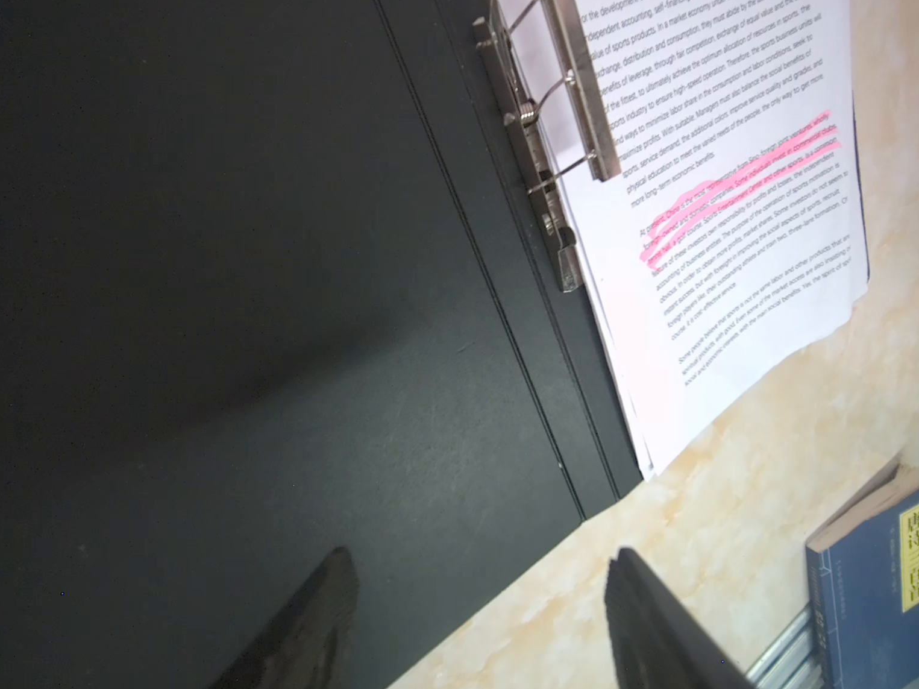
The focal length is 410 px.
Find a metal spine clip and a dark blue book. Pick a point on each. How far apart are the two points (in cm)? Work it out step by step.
Metal spine clip: at (493, 32), depth ≈ 14.6 cm
Dark blue book: at (875, 555), depth ≈ 30.4 cm
Gap across the image ≈ 38.7 cm
Depth gap = 30.4 - 14.6 = 15.8 cm
Total distance = √(gap across the image² + depth gap²) = √(38.7² + 15.8²) = 41.8 cm
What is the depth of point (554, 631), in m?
0.21
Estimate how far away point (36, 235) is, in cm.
10.8
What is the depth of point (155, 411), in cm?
12.4
